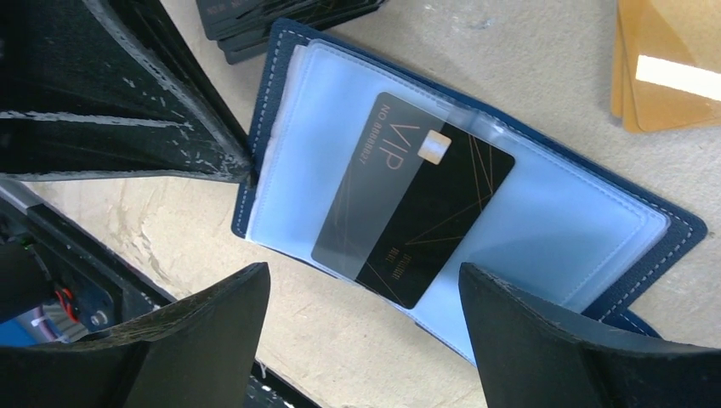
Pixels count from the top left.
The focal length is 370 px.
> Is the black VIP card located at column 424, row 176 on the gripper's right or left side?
Right.
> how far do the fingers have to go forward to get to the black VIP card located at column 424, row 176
2.1 centimeters.
